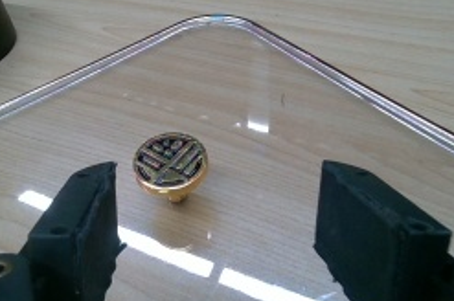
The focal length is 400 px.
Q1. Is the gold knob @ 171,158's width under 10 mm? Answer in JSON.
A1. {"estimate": false}

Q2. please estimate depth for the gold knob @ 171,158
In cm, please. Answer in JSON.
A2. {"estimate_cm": 17.4}

